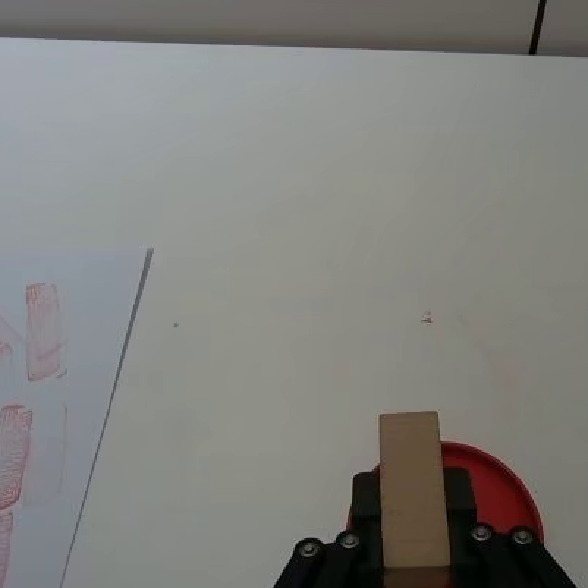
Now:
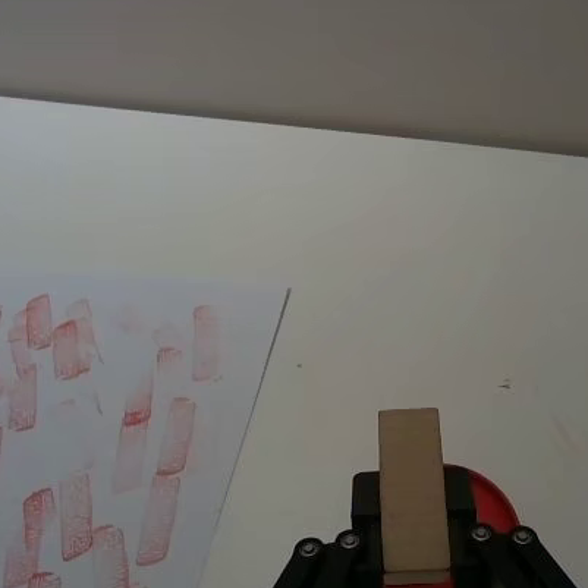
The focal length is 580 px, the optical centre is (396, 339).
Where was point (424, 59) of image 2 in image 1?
out of view
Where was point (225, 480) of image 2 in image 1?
[80, 501]
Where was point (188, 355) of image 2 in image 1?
[20, 348]
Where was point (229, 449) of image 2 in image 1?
[83, 460]
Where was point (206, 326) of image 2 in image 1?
[41, 308]
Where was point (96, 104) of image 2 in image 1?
out of view
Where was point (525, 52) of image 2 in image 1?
out of view
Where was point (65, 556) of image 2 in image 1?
out of view
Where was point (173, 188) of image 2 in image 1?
out of view
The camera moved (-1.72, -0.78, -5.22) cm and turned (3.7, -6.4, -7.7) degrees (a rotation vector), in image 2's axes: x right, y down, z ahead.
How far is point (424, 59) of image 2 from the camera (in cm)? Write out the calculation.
Match in image 1: out of view, so can't triangulate
Depth: about 37.1 cm
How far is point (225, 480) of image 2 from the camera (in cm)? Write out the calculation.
Match in image 1: (80, 501)
Lens distortion: small
With the camera's turn undone = (80, 501) rotated by (-3.7, 6.4, 7.7) degrees = (135, 494)
Disparity in x = 135 - 225 = -90 px
Pixels from centre = 135 - 396 = -261 px
Depth = (focal length * move right - pixels from centre * move ahead) / disparity = (580 * (-1.72) - (-261) * (-5.22)) / (-90) = (-997.6 - 1362.42) / (-90) = -2360.02 / (-90) = 26.2 cm
